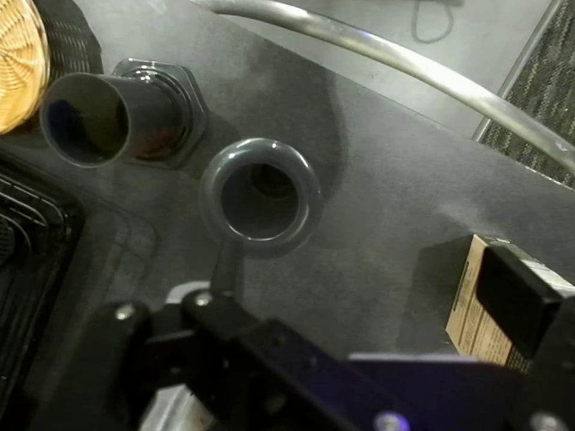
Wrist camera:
distance from camera to the surface at <117, 101> ... 367 millimeters
camera depth of the surface at <214, 398> ... 108 millimeters
depth of the surface at <197, 97> ... 395 millimeters
